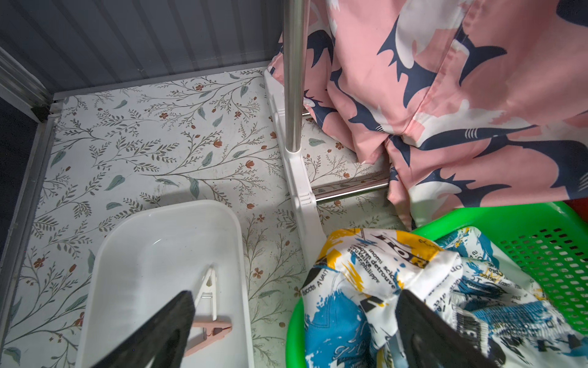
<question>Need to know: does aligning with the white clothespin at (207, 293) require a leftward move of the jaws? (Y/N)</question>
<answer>Y</answer>
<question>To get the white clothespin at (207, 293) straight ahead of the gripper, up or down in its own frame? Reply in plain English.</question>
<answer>In the gripper's own frame, pointing straight at the white clothespin at (207, 293) requires the gripper to move down.</answer>
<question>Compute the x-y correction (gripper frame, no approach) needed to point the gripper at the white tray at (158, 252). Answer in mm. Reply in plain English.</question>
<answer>The alignment correction needed for the white tray at (158, 252) in the end effector's frame is 194 millimeters left and 127 millimeters down.</answer>
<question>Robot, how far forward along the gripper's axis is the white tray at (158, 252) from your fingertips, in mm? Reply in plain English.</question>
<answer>Projected onto the approach axis, the distance from the fingertips to the white tray at (158, 252) comes to 159 millimeters.</answer>
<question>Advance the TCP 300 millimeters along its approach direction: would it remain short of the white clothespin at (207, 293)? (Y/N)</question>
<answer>N</answer>
